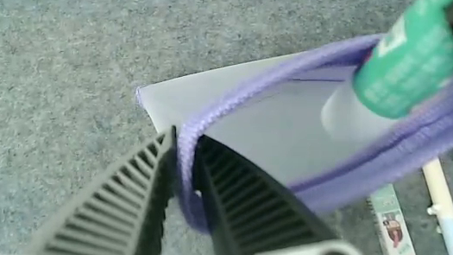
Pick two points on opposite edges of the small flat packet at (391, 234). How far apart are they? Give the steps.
Actual size ≈ 1.9 cm
Endpoints: (379, 239), (407, 230)
Size in the image = sqrt((407 - 379)^2 + (239 - 230)^2) = 29 px
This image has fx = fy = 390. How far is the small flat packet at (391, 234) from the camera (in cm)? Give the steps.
Depth = focal length * actual size / size in the image = 390 * 1.9 / 29 = 25.6 cm
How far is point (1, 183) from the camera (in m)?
0.301
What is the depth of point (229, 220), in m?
0.087
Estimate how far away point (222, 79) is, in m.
0.315
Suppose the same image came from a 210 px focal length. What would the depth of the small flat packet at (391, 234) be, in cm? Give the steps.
Depth = focal length * actual size / size in the image = 210 * 1.9 / 29 = 13.8 cm
